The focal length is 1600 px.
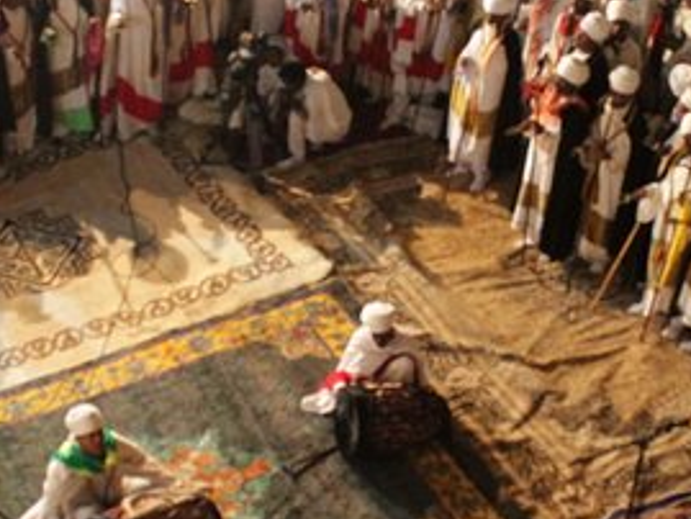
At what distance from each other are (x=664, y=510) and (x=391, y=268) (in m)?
2.80

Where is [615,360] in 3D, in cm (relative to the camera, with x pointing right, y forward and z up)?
(180, 1065, -68)

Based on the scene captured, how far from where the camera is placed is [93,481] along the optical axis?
875 cm

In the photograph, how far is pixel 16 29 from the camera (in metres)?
11.6

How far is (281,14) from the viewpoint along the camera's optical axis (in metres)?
12.9

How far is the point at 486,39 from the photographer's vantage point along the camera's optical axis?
37.9 ft

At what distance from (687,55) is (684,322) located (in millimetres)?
2011

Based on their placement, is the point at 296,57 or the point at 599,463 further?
the point at 296,57

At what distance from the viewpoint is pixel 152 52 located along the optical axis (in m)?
12.2

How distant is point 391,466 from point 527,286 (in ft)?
6.86

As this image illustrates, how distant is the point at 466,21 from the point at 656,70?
61.3 inches

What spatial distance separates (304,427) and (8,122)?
12.0ft

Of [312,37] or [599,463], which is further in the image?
[312,37]

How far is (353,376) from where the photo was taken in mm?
9649

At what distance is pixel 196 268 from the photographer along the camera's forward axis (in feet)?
36.9

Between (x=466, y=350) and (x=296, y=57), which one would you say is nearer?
(x=466, y=350)

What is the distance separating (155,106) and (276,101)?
991 millimetres

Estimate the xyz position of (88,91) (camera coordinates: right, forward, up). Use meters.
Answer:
(-1.95, 12.24, 1.28)

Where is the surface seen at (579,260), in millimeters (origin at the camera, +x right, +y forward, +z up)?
(1679, 11447, -9)

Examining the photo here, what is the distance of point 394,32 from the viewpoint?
1249cm

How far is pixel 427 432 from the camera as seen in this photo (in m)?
9.75
